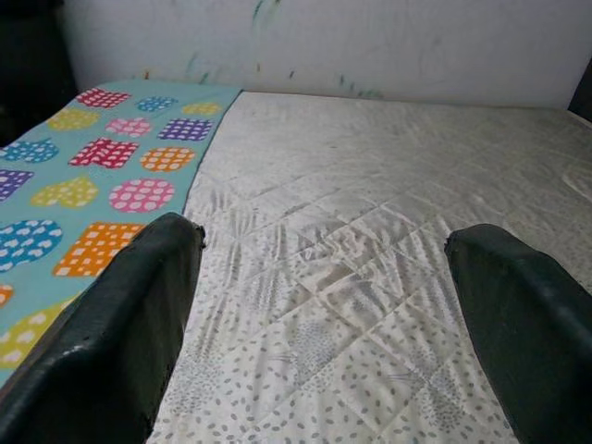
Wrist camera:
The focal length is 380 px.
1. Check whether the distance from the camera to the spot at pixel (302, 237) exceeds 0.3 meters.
yes
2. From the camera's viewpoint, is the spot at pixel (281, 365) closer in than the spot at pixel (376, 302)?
yes
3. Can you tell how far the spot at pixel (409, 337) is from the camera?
roughly 0.509 meters
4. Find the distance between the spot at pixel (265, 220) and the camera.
roughly 0.708 meters
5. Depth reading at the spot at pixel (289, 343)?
roughly 0.490 meters
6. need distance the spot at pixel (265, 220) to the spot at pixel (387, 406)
roughly 0.384 meters
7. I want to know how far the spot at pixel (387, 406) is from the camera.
roughly 0.428 meters
